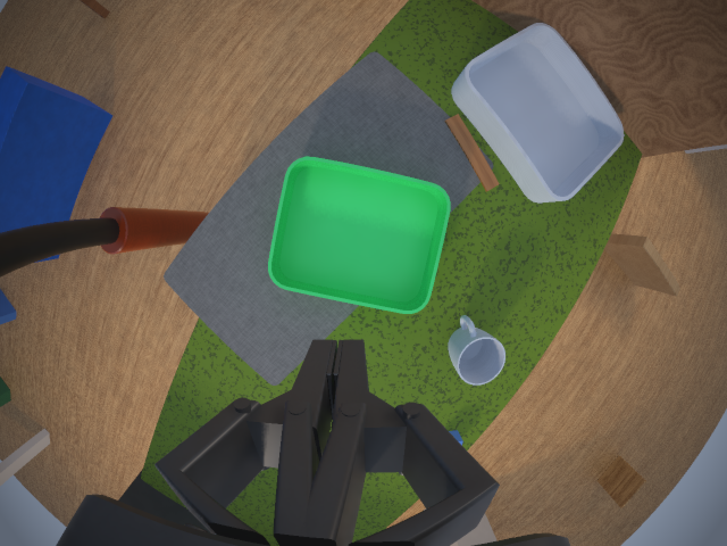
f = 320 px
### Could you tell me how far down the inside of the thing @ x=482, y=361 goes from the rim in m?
0.077

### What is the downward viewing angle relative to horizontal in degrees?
81

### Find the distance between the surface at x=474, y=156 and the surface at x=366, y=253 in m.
0.242

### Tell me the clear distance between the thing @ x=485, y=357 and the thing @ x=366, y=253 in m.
0.069

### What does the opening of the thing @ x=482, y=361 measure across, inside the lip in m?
0.077

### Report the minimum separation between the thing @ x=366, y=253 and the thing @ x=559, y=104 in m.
0.134

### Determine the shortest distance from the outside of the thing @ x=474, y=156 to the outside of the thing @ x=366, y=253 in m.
0.081

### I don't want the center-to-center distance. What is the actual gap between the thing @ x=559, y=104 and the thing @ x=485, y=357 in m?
0.232

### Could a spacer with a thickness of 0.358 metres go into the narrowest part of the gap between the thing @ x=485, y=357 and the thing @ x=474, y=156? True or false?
False.

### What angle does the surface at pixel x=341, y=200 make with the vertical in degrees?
90

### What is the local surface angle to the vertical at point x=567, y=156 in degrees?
90

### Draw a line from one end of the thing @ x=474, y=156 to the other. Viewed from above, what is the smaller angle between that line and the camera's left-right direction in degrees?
59

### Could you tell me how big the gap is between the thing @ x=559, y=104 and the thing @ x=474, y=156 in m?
0.012

